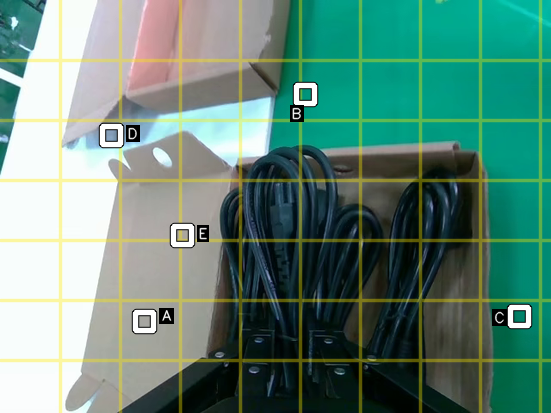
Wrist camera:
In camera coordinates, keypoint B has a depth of 34 centimeters.
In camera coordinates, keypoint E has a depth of 34 centimeters.
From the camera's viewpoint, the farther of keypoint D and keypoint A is keypoint D.
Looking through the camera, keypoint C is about 22 centimeters away.
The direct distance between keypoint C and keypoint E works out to 28 centimeters.
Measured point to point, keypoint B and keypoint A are 29 centimeters apart.
